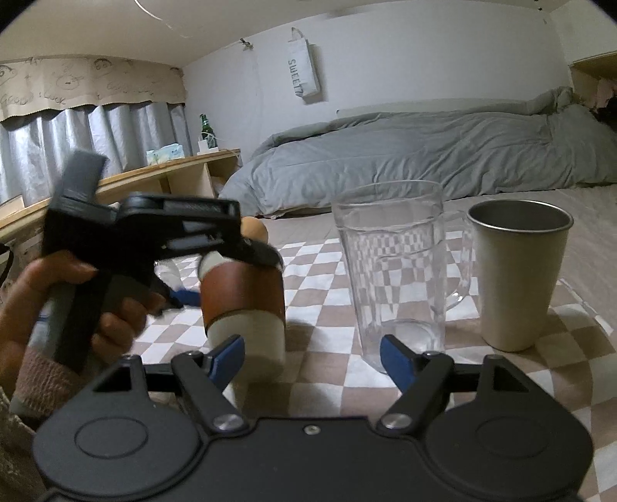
Checking: how far is the checkered cloth at x=328, y=294 from the surface at x=192, y=129? Roughly is fine. Use a full sentence.

In the real scene, the checkered cloth at x=328, y=294 and the surface at x=192, y=129 are separated by 1603 mm, point to point.

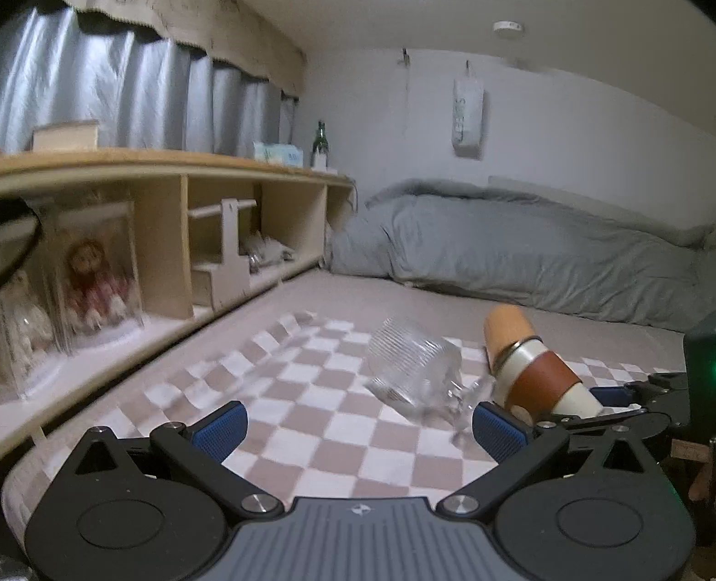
Checking: how far is the cup at x=539, y=371 from the surface at x=451, y=294? Roughly is fine. Use a full sentence.

In the real scene, the cup at x=539, y=371 and the surface at x=451, y=294 are separated by 741 mm, point to point.

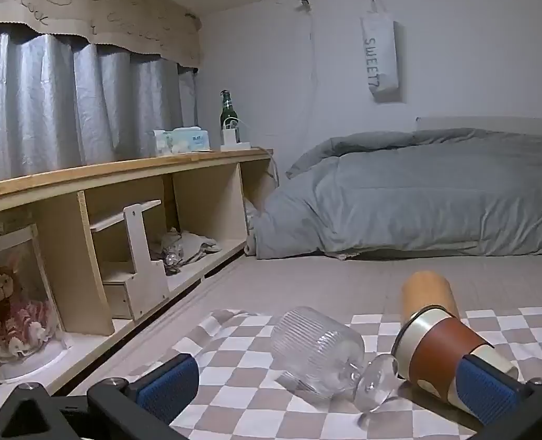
Checking: how far is the brown sleeve at x=444, y=353 from the tan wooden tumbler at x=428, y=293? Roughly is fine. Use a full sentence.

In the real scene, the brown sleeve at x=444, y=353 and the tan wooden tumbler at x=428, y=293 are separated by 124 mm, point to point.

